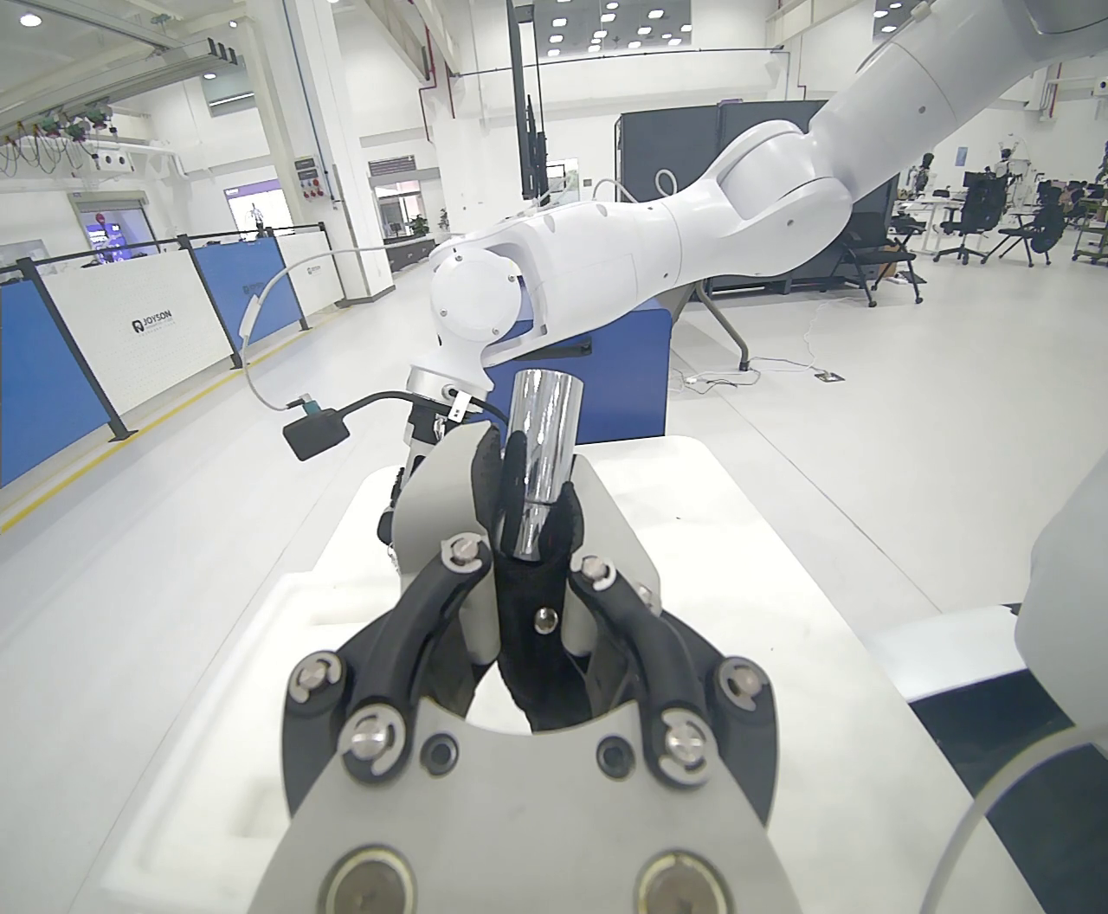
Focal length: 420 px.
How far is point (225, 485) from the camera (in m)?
2.033
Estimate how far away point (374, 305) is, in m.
5.790
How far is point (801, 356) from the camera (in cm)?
268.9
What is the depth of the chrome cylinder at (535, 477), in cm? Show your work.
Physical size ≈ 5.6 cm
Opposite edges: (524, 558), (550, 370)
Apparent size = √((550 - 524)² + (558 - 370)²) = 190 px
Distance = focal length × physical size / apparent size = 420 × 5.6 / 190 = 12.4 cm
